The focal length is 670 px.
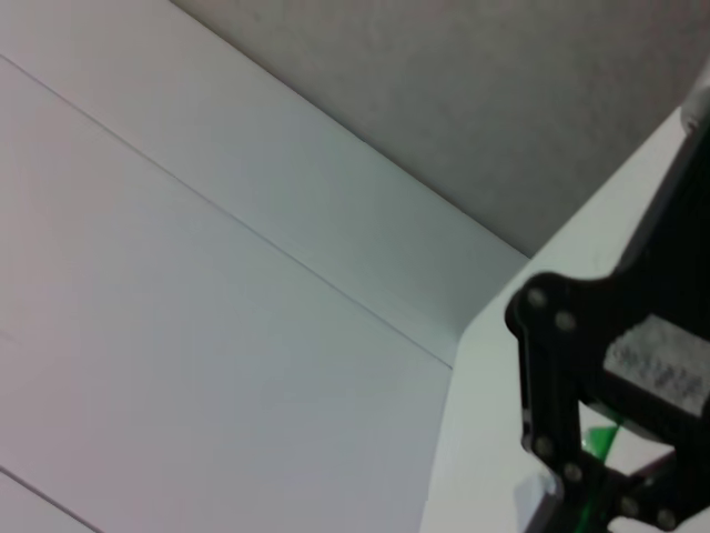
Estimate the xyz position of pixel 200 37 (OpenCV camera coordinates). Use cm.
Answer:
(-20.8, -32.8, 96.2)

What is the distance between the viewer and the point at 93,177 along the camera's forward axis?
0.671 m

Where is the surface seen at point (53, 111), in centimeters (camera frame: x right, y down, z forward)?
(-30.4, -16.3, 70.5)

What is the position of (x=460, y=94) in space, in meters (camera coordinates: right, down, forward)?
(0.156, -0.242, 0.939)

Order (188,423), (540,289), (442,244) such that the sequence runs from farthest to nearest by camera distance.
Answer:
(442,244), (188,423), (540,289)

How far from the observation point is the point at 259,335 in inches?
25.39

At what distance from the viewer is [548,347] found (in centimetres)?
16.1

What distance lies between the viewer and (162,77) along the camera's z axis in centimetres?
85.0

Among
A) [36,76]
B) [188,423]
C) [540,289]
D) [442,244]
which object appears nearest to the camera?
[540,289]

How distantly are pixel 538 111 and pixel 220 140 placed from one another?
42.8 centimetres

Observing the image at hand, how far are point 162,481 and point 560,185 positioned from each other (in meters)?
0.706

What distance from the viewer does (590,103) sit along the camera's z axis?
35.17 inches

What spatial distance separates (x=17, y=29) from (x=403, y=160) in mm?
533

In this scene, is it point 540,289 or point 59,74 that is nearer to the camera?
point 540,289

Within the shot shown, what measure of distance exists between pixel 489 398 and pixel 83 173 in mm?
445

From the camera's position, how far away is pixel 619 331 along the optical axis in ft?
0.521

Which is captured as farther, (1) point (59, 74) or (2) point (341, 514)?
(1) point (59, 74)

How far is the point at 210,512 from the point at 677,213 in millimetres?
428

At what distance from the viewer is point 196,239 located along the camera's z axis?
2.262 ft

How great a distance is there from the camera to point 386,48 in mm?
933

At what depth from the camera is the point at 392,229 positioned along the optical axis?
2.958ft

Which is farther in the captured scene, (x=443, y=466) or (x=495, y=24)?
(x=495, y=24)

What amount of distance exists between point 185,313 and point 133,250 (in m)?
0.080
